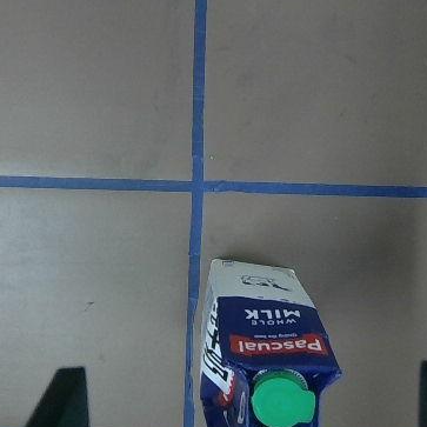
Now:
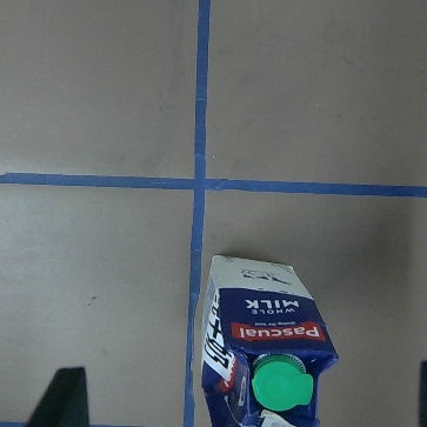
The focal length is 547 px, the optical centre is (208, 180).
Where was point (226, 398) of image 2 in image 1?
[225, 413]
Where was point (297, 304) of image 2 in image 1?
[298, 313]
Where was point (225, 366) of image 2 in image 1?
[224, 378]
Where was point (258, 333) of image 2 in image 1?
[257, 346]
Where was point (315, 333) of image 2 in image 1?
[317, 346]
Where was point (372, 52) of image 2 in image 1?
[375, 48]
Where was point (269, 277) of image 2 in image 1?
[270, 283]
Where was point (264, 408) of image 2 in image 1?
[264, 426]
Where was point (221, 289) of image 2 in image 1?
[220, 298]
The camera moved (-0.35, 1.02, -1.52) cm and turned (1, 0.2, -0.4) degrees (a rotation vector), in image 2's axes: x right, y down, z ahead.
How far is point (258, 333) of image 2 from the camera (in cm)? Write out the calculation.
In image 1: (257, 346)
Lens distortion: small
With the camera's turn undone = (257, 346) rotated by (-1, -0.2, 0.4) degrees = (254, 357)
Parallax in y = 357 - 333 = 24 px
Pixels from centre = 357 - 180 = 177 px
Depth = (focal length * move down - pixels from centre * move ahead) / parallax = (547 * 1.02 - 177 * (-1.52)) / 24 = (557.94 - (-269.04)) / 24 = 826.98 / 24 = 34.5 cm
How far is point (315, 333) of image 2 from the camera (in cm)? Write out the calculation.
In image 1: (317, 346)
Lens distortion: small
With the camera's turn undone = (317, 346) rotated by (-1, -0.2, 0.4) degrees = (314, 357)
Parallax in y = 357 - 333 = 24 px
Pixels from centre = 357 - 180 = 177 px
Depth = (focal length * move down - pixels from centre * move ahead) / parallax = (547 * 1.02 - 177 * (-1.52)) / 24 = (557.94 - (-269.04)) / 24 = 826.98 / 24 = 34.5 cm
